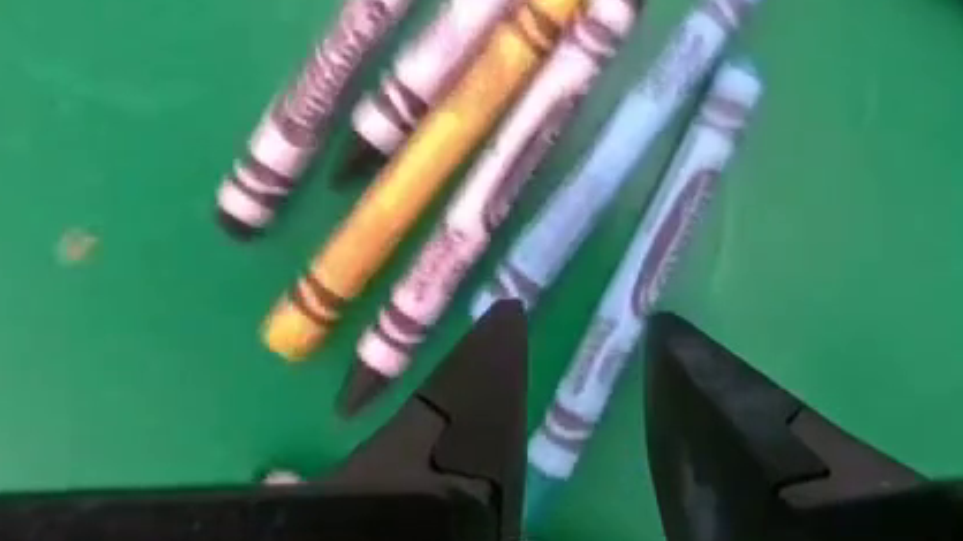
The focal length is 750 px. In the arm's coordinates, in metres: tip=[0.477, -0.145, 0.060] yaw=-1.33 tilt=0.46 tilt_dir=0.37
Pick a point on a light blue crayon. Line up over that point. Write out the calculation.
Light blue crayon: at (660, 238)
Going straight down, the gripper lands at: (583, 335)
Offset right in the image ≈ 0.013 m
Offset up in the image ≈ 0.016 m
Image right, in the arm's axes = (cos(yaw), sin(yaw)) = (cos(-1.33), sin(-1.33)) = (0.238, -0.971)
Image up, in the arm's axes = (-sin(yaw), cos(yaw)) = (0.971, 0.238)
Move = offset right · image right + offset up · image up = 0.013 · (0.238, -0.971) + 0.016 · (0.971, 0.238) = (0.019, -0.009) m
Goal = tip + move = (0.477, -0.145) + (0.019, -0.009) = (0.496, -0.154) m
Distance to move = √(0.019² + (-0.009)²) = 0.021 m
Lined up before the move (within 0.02 m)? 0.021 ≥ 0.02, so no
